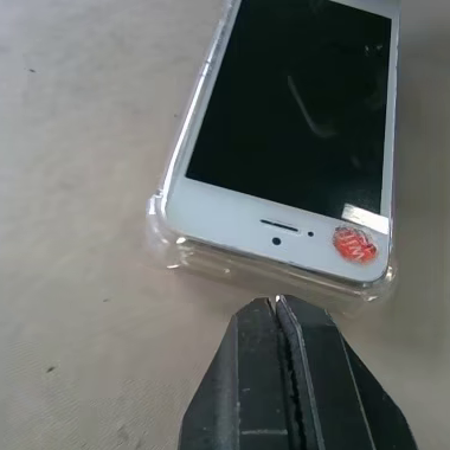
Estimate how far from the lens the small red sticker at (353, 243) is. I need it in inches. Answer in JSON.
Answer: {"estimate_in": 4.8}
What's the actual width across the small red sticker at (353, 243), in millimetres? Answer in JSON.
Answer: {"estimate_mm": 12}
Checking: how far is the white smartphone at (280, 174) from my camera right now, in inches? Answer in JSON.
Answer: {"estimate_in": 5.1}
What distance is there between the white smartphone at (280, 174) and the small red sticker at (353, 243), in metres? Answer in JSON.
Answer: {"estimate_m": 0.028}
